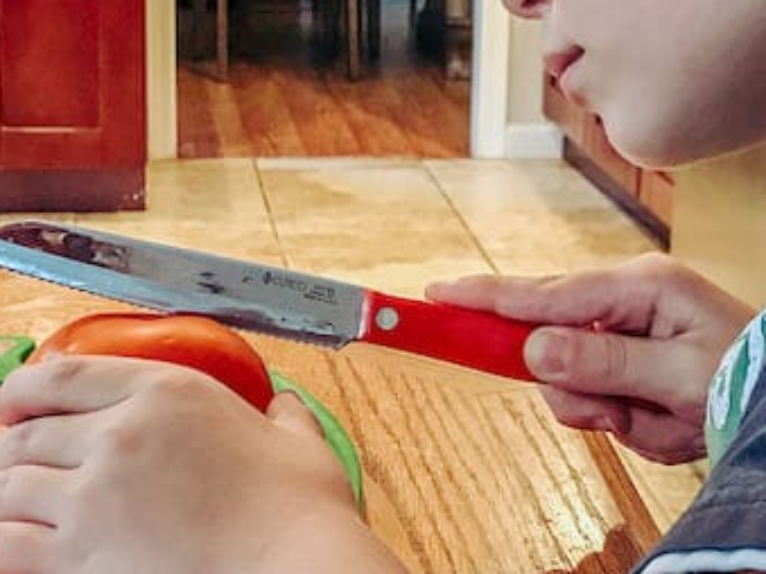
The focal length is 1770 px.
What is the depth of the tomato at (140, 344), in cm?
68.0
